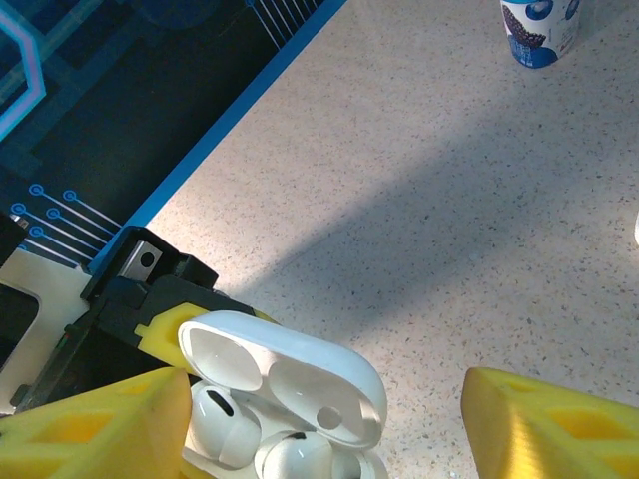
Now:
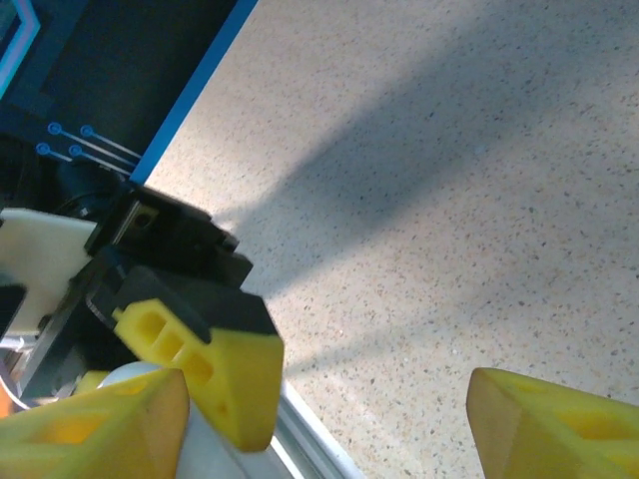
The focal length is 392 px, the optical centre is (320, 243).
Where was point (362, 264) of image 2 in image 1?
hidden
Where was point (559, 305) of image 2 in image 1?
hidden
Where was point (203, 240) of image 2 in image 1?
moved
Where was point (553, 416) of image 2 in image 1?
on the gripper
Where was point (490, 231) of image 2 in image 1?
[488, 339]
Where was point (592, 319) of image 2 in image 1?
hidden
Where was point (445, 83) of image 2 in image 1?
[440, 189]
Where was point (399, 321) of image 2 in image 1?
[390, 433]
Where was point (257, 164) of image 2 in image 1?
[245, 246]
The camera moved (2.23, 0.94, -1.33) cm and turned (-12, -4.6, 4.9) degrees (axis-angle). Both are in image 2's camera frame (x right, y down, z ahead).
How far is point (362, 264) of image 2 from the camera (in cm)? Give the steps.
Same point in image 1: hidden, so can't triangulate
Depth ≈ 37.6 cm
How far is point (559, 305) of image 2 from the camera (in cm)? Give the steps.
Same point in image 1: hidden, so can't triangulate
Depth ≈ 27.8 cm
